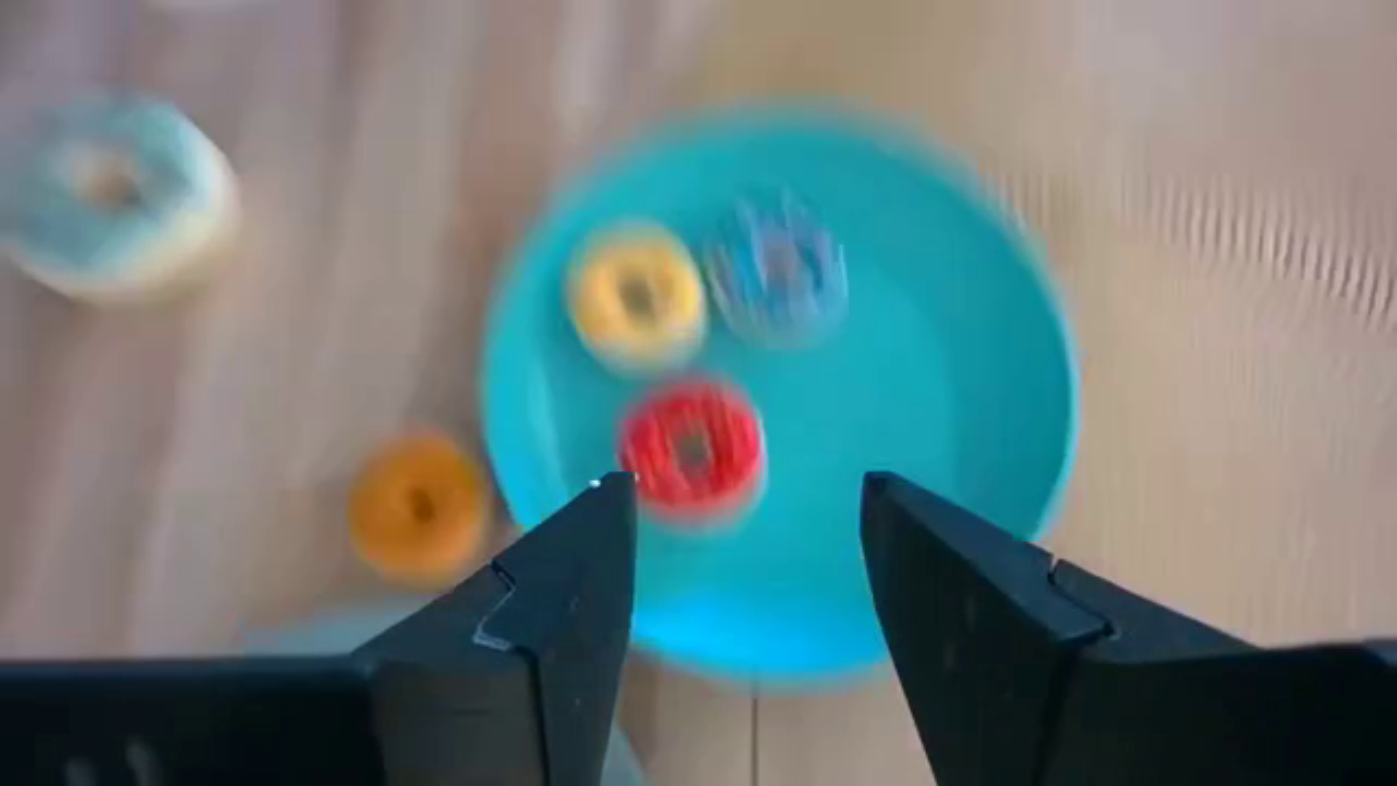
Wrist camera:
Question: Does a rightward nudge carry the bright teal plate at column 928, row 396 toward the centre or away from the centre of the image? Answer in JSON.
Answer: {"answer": "away from the centre"}

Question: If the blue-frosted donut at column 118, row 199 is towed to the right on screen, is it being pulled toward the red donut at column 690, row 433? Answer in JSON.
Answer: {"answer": "yes"}

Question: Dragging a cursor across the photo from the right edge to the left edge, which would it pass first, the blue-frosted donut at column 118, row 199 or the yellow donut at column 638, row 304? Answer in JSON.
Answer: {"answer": "the yellow donut"}

